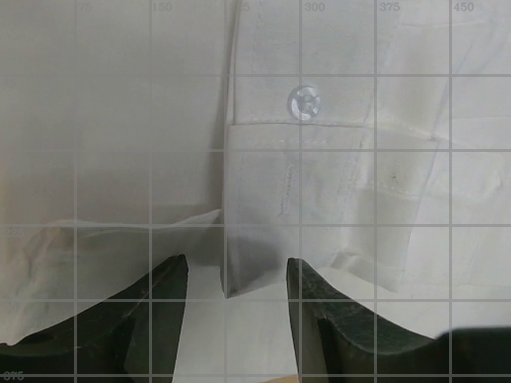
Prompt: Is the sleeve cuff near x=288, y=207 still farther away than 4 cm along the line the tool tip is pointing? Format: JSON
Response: {"answer": false}

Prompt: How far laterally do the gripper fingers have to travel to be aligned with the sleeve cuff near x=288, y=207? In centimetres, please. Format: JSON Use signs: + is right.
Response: {"right_cm": 2.0}

